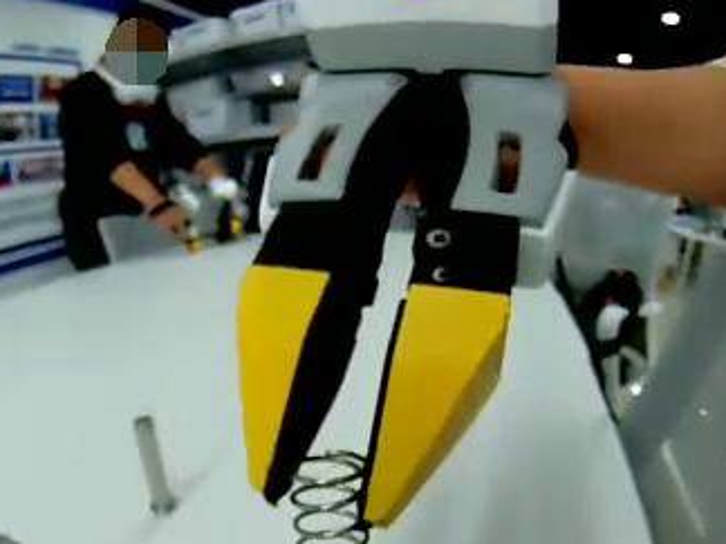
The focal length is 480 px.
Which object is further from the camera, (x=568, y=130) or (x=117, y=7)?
(x=117, y=7)

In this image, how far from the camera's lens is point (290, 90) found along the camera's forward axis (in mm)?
3842

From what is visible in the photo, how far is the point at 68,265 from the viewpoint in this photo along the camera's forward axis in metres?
2.287

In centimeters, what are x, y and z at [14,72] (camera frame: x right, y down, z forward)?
(-168.9, -115.8, 180.9)

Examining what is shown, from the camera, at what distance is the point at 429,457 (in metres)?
0.080

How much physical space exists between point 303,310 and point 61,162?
272.8 centimetres

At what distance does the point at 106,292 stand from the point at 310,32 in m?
0.894

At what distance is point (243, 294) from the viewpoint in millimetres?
100

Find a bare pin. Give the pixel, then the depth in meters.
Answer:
(151, 464), 0.218 meters

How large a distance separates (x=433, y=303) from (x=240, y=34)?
282.5cm

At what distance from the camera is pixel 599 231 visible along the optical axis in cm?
117.8

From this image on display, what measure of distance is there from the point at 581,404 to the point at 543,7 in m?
0.331

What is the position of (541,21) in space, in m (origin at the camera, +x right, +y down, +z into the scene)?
(0.050, -0.074, 0.115)

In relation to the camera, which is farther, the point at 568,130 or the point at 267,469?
the point at 568,130

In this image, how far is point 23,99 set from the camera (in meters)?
1.894

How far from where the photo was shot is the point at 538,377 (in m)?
0.416

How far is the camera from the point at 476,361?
0.267ft

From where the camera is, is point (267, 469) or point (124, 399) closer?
point (267, 469)
